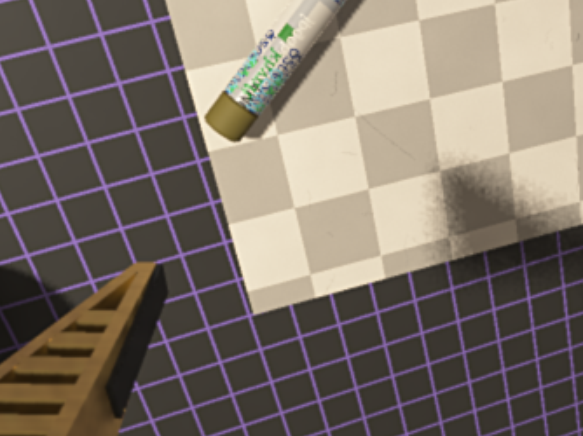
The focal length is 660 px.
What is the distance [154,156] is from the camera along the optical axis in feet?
0.774

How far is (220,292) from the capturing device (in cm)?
25.9

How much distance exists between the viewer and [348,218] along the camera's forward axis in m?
0.254

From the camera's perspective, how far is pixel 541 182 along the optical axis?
0.259 meters

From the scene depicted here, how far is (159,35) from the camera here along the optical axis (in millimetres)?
221

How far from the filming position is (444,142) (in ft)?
0.810

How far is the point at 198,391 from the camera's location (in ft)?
0.901

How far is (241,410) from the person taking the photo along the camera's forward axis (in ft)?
0.922
